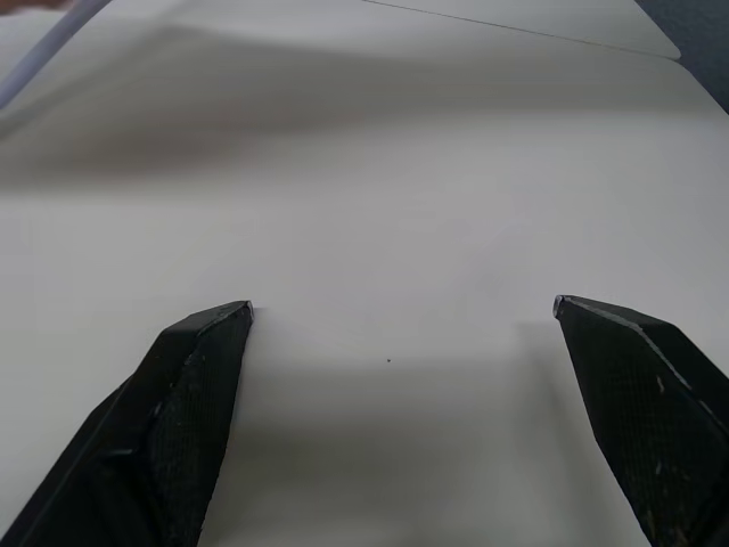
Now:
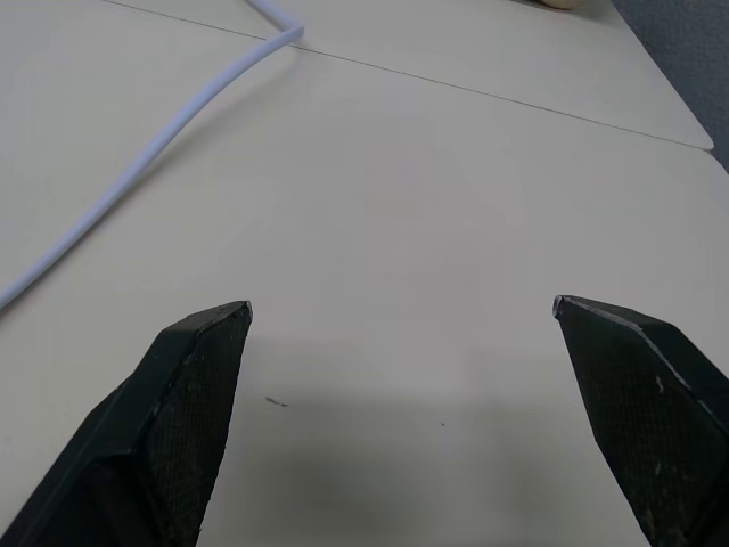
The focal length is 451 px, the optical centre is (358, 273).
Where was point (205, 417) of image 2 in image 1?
on the gripper
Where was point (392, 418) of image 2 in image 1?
[301, 359]
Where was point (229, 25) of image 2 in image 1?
out of view
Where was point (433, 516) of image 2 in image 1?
[352, 471]
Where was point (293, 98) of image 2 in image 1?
[192, 21]
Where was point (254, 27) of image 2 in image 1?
out of view
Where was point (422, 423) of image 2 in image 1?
[339, 361]
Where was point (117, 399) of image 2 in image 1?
on the gripper
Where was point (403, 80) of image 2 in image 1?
out of view
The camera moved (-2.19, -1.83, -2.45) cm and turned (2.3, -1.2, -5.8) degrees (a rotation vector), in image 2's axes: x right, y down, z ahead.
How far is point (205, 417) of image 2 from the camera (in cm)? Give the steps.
Match in image 1: it moves with the camera, so can't triangulate
Depth by eye ≈ 7.5 cm
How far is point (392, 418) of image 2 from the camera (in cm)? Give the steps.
Match in image 1: (301, 359)
Lens distortion: small
Without the rotation = (301, 359) rotated by (-2.3, 1.2, 5.8) degrees = (301, 372)
Parallax in x = 301 - 392 = -91 px
Pixels from centre = 301 - 358 = -57 px
Depth = (focal length * move right - pixels from centre * move ahead) / parallax = (451 * (-2.19) - (-57) * (-2.45)) / (-91) = (-987.69 - 139.65) / (-91) = -1127.34 / (-91) = 12.4 cm
